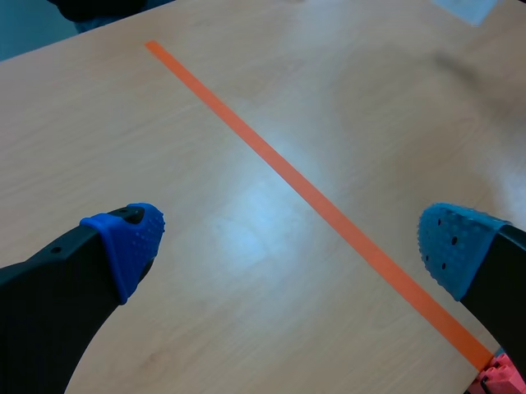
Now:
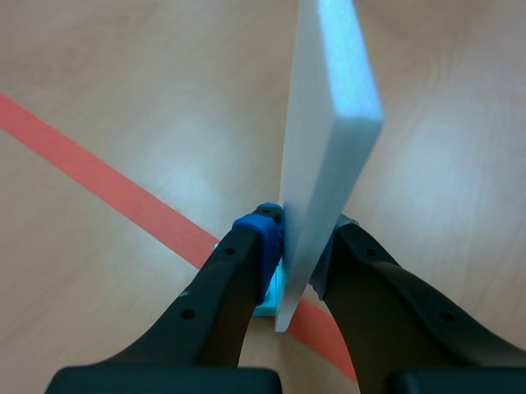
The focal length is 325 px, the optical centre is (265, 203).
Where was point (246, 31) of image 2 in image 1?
[355, 81]
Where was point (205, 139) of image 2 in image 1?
[318, 136]
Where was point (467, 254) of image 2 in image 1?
hidden
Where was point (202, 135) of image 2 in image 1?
[317, 133]
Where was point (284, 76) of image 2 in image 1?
[371, 110]
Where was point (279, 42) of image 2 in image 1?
[374, 90]
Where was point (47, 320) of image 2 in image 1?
[230, 198]
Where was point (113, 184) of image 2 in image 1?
[267, 147]
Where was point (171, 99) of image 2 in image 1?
[304, 111]
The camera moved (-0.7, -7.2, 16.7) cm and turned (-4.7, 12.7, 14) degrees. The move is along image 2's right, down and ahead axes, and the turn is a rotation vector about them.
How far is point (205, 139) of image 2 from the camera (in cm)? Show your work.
Match in image 1: (318, 136)
Lens distortion: small
Corrected for the turn = (318, 136) rotated by (4.7, -12.7, -14) degrees = (225, 106)
Parallax in y = 106 − 139 = -33 px
Pixels from centre = 106 − 203 = -97 px
Depth = (focal length × move down − pixels from centre × move ahead) / parallax = (325 × (-7.2) − (-97) × 16.7) / (-33) = (-2340 − (-1619.9)) / (-33) = -720.1 / (-33) = 21.8 cm
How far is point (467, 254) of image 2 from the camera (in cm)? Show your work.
Match in image 1: hidden, so can't triangulate
Estimated depth ≈ 19.0 cm
